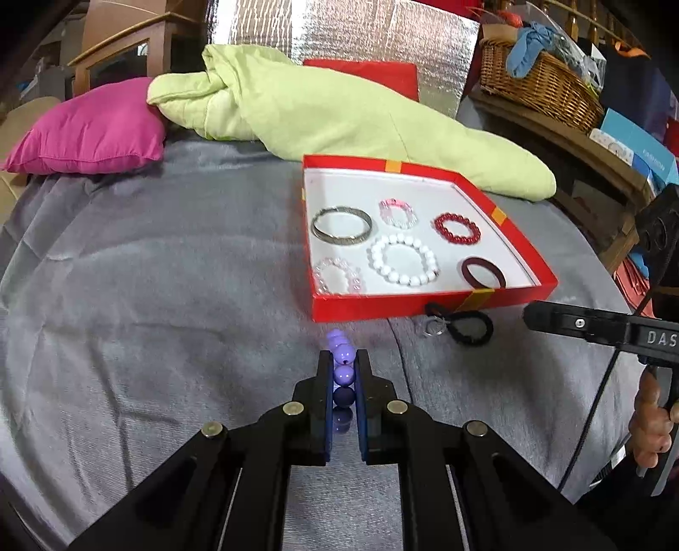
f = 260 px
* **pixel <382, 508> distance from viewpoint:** 4 inches.
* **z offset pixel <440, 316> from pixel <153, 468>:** 4 inches.
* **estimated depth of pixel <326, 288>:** 8 inches.
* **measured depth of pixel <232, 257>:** 9 inches.
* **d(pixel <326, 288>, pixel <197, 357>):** 4 inches.
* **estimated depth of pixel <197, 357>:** 6 inches.
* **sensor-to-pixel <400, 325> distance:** 8 inches.
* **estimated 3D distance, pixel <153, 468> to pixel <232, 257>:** 7 inches.
